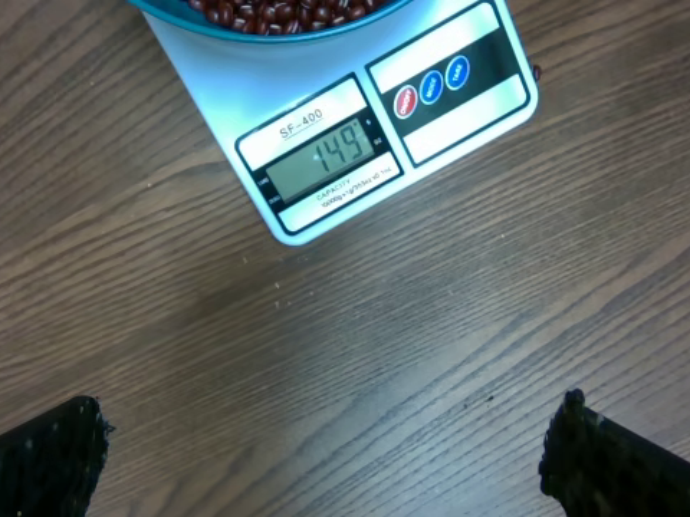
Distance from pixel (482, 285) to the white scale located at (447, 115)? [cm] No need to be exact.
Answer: 10 cm
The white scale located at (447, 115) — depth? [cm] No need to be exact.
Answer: 24 cm
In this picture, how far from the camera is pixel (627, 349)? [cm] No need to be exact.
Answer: 28 cm
